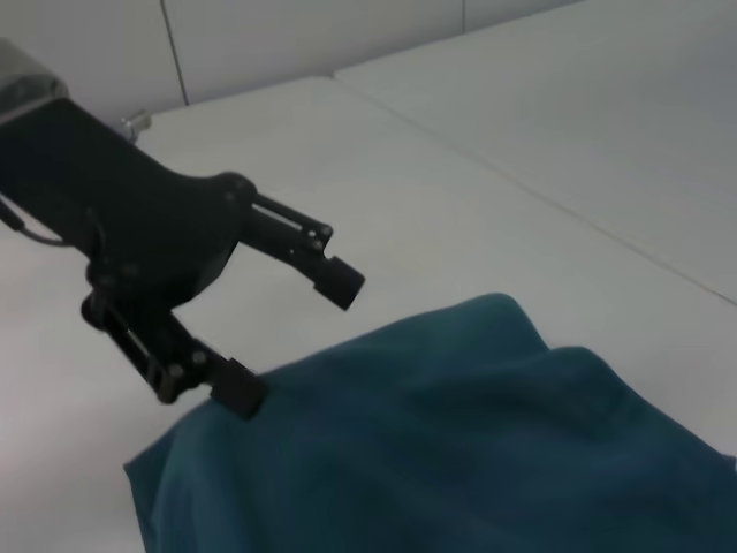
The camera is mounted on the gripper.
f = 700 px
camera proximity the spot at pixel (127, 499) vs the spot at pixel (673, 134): spot at pixel (127, 499)
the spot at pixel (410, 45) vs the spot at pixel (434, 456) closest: spot at pixel (434, 456)
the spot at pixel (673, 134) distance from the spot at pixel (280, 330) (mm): 423
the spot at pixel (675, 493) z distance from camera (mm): 316
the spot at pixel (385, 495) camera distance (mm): 322
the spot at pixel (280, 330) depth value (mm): 454
